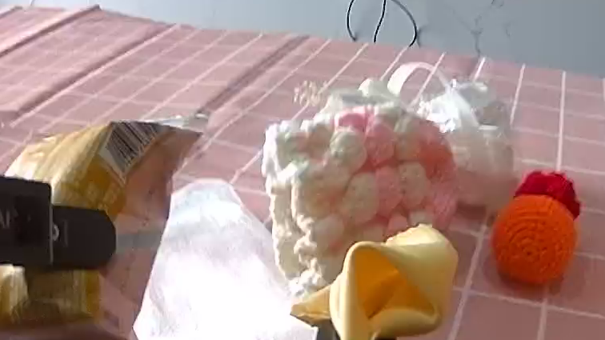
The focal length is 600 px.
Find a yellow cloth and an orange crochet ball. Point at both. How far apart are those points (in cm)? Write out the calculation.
Yellow cloth: at (392, 288), depth: about 12.5 cm
Orange crochet ball: at (534, 230), depth: about 27.1 cm
Difference in the image plane: about 7.5 cm
Depth difference = 27.1 - 12.5 = 14.6 cm
Distance = sqrt(difference in the image plane^2 + depth difference^2) = sqrt(7.5^2 + 14.6^2) = 16.4 cm
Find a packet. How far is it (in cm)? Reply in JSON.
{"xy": [10, 317], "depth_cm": 14.8}
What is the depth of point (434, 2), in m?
1.487
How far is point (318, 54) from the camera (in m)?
0.552
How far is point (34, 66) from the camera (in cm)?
55.5
